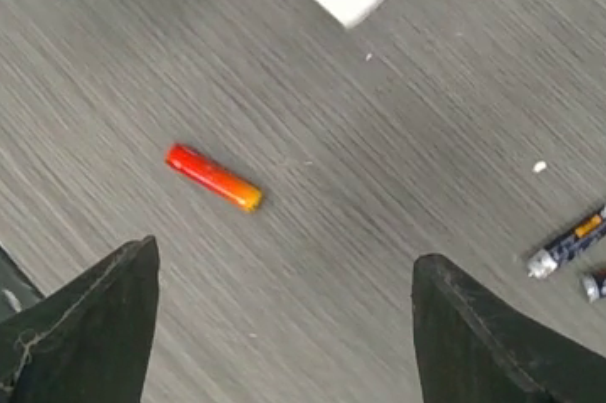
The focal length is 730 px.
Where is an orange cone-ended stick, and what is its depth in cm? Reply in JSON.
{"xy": [189, 164], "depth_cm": 30.2}
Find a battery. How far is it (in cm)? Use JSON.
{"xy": [593, 228], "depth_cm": 27.7}
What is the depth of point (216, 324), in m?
0.309
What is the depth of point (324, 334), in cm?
30.2
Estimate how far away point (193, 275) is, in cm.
31.0
